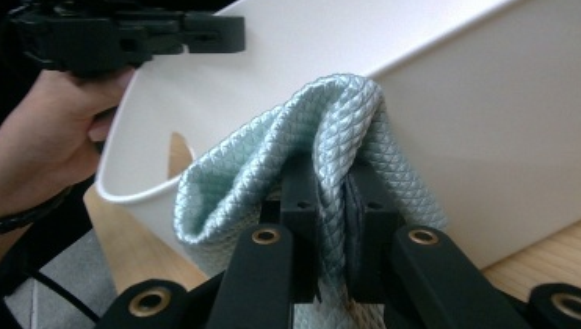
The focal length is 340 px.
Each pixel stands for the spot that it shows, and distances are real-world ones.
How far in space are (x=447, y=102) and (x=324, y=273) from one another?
6.6 centimetres

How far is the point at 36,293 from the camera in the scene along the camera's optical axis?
1.473 meters

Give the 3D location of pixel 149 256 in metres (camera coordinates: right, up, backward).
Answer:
(-0.134, -0.087, -0.321)

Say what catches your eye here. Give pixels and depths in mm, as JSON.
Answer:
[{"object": "pale green cloth", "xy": [304, 146], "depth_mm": 102}]

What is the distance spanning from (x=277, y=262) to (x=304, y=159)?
0.042 meters

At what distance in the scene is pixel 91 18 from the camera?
199 millimetres

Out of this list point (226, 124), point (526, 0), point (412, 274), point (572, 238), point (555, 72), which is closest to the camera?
point (412, 274)

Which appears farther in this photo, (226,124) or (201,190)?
(226,124)

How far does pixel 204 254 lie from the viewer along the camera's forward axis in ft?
0.325

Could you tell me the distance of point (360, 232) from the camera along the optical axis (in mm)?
75

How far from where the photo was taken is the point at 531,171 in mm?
153

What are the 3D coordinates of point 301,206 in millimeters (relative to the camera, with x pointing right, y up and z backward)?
(2, -10, -78)

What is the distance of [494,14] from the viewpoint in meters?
0.092

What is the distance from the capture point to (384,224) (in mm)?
74

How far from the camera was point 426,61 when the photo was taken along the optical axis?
97 millimetres

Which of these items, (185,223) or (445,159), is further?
(445,159)

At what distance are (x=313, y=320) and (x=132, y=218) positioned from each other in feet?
1.154

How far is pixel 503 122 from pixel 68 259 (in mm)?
1761
